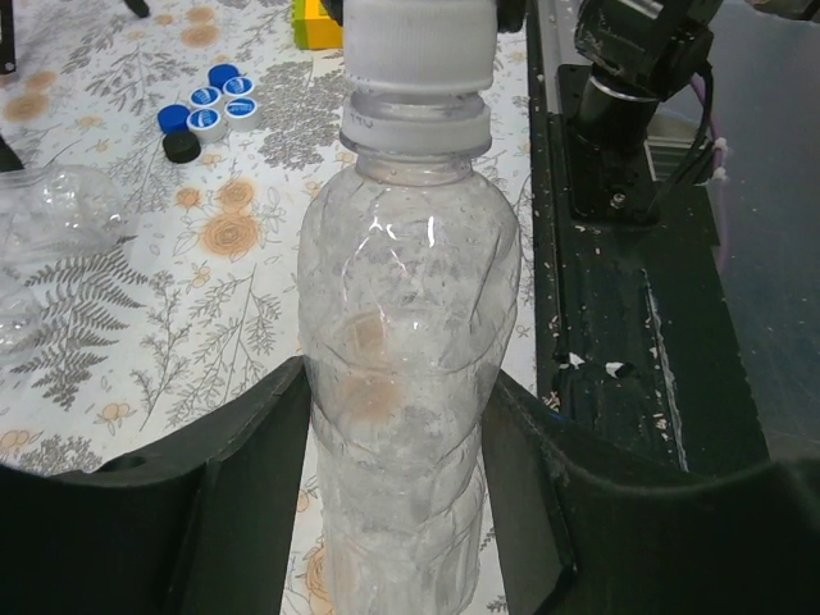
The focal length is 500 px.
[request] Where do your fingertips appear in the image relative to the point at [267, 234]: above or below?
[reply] Below
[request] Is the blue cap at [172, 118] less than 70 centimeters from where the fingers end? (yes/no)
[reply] Yes
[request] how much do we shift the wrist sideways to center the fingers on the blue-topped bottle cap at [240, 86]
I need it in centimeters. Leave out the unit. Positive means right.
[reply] -14.9
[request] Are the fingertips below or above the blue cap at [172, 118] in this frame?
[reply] Below
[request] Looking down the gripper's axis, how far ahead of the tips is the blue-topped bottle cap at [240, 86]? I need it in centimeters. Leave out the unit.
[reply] 37.5
